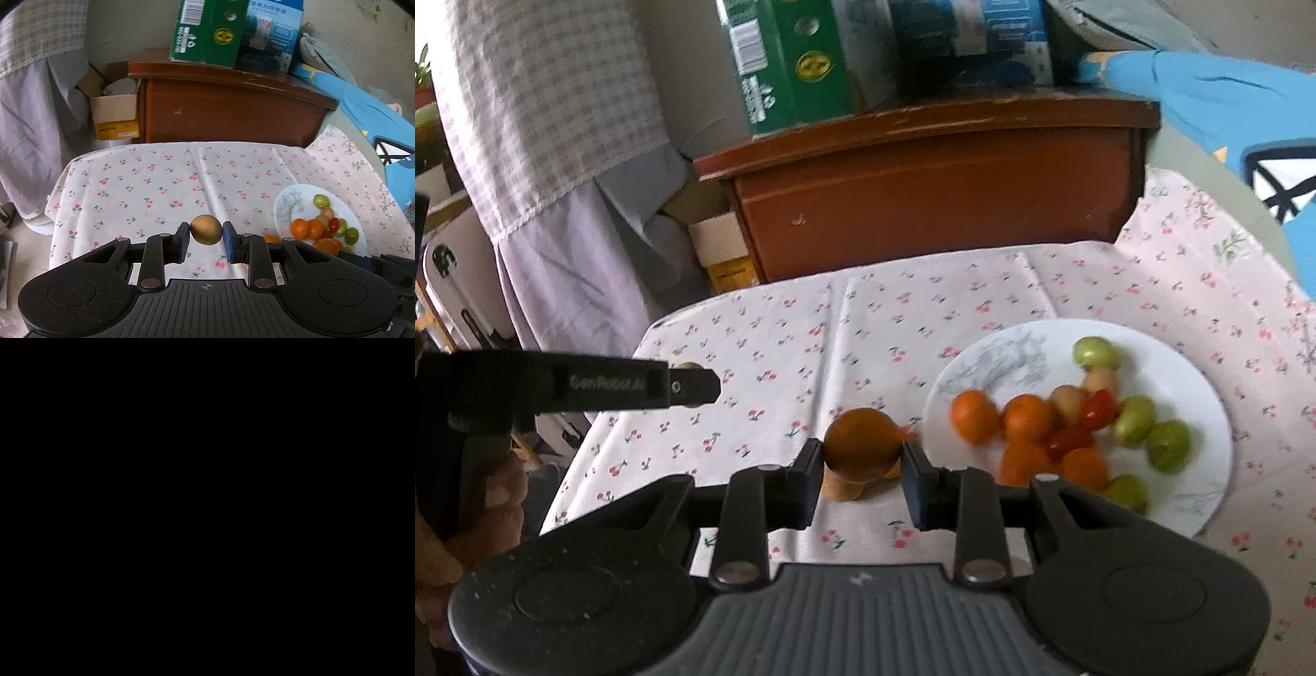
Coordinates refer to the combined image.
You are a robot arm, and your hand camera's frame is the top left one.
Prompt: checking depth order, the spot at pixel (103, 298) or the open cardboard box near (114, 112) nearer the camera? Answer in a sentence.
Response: Checking the spot at pixel (103, 298) against the open cardboard box near (114, 112), the one with less depth is the spot at pixel (103, 298).

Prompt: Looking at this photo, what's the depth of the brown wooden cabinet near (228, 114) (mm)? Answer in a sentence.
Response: Measured from the camera, the brown wooden cabinet near (228, 114) is 387 mm away.

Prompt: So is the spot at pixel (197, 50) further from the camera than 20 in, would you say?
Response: No

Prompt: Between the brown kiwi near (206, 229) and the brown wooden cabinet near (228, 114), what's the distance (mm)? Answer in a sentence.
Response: Taking depth into account, the brown kiwi near (206, 229) and the brown wooden cabinet near (228, 114) are 303 mm apart.

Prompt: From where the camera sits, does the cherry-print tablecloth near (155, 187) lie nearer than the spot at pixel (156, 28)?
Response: Yes

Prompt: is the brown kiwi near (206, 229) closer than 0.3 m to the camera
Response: Yes

